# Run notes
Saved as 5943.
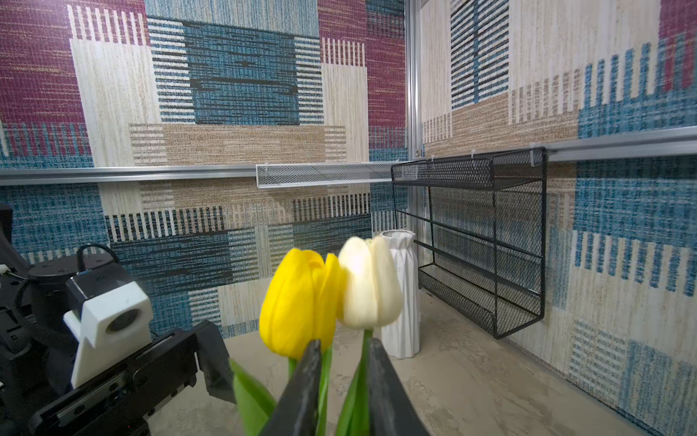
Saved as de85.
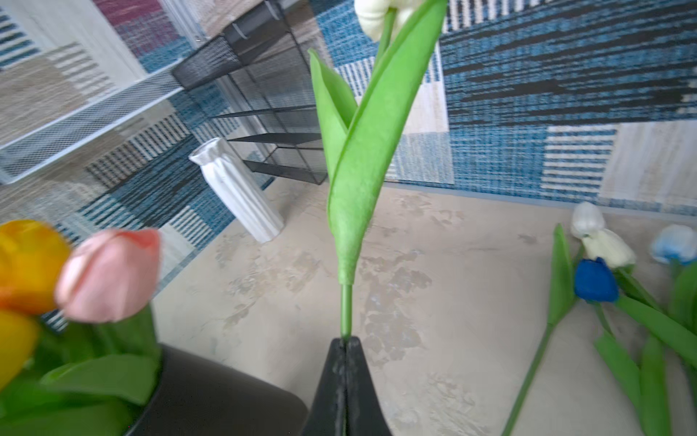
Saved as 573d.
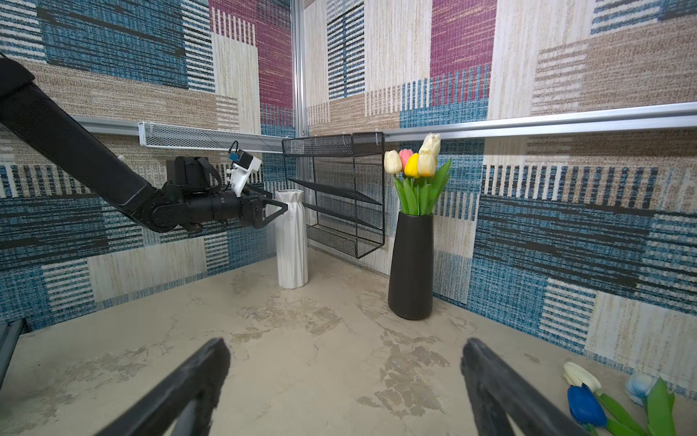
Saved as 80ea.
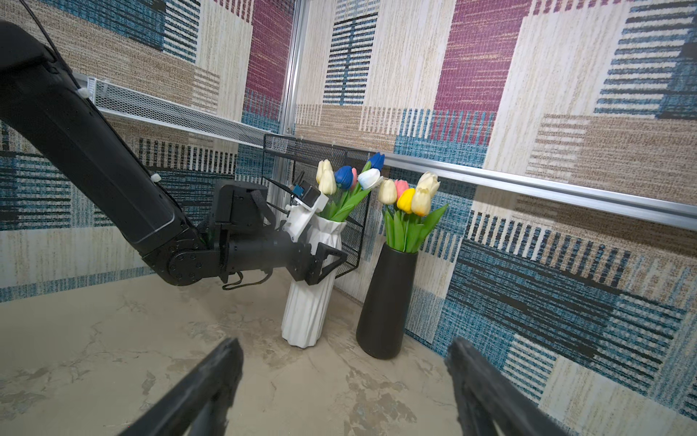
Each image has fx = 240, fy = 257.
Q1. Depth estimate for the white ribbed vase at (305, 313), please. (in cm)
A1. 46.6

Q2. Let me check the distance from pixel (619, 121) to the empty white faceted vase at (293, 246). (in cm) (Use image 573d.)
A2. 63.8

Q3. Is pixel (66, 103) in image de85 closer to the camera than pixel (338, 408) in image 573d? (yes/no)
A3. no

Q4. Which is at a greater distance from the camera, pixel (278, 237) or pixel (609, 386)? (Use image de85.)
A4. pixel (278, 237)

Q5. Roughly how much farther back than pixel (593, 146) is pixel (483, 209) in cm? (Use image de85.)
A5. 9.2

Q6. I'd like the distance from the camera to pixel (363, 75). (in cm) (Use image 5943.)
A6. 72.7

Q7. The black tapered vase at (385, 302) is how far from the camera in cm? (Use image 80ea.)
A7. 48.0

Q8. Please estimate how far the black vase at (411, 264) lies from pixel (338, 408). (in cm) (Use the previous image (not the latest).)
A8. 27.2

